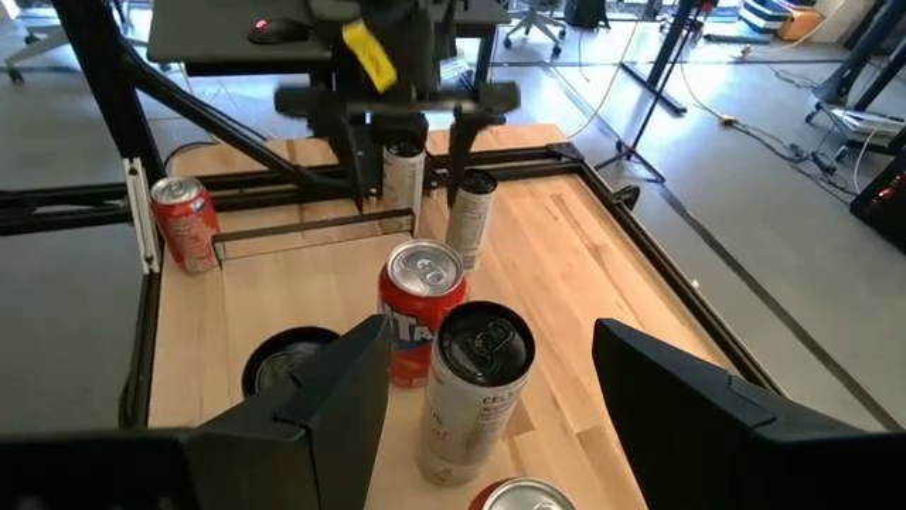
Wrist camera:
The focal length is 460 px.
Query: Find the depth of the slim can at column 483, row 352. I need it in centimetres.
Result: Around 24.8 centimetres
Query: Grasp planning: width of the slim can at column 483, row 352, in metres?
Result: Around 0.050 metres
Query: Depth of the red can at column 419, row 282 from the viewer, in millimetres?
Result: Around 320 millimetres
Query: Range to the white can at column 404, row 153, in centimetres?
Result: Around 62.5 centimetres
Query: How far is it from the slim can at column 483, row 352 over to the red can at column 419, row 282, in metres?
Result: Around 0.089 metres
